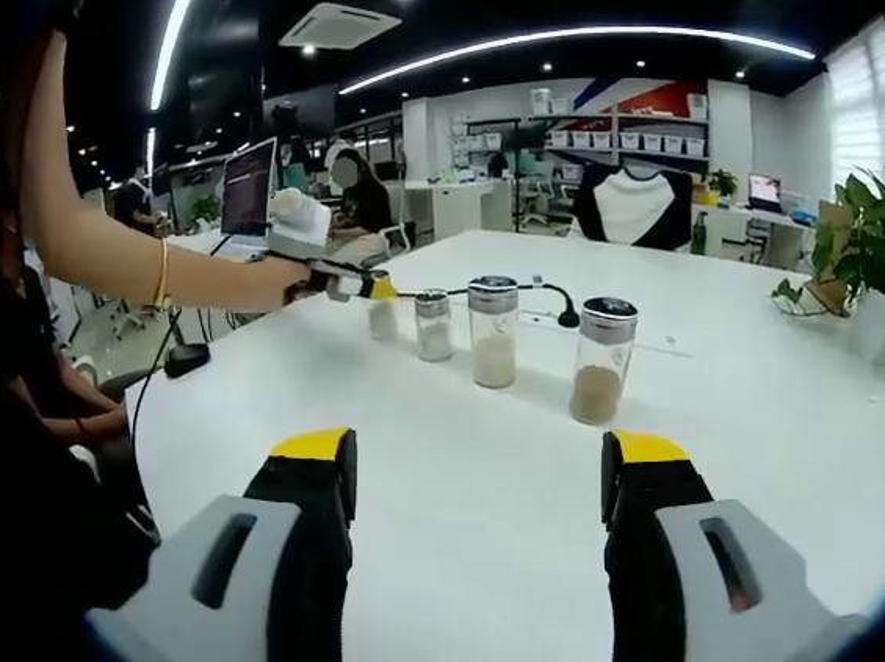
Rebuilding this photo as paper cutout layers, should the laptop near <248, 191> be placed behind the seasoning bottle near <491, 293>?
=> yes
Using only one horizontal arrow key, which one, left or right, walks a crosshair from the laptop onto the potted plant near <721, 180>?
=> right
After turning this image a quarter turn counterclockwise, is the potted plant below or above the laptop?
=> above
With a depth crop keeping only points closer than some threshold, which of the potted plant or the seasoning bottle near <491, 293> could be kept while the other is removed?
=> the seasoning bottle
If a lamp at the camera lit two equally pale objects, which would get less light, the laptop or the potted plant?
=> the potted plant
